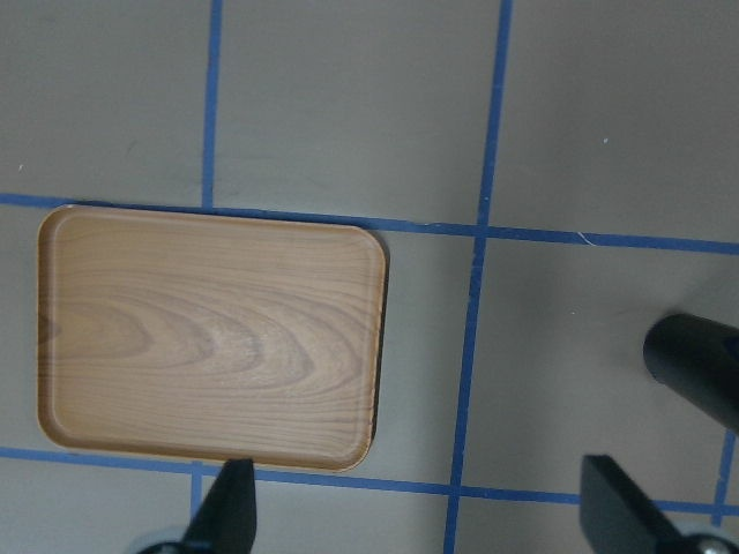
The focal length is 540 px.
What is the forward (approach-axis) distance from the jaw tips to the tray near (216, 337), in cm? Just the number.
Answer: 31.5
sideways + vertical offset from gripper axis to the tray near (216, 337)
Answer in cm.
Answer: 15.4 left, 3.0 down
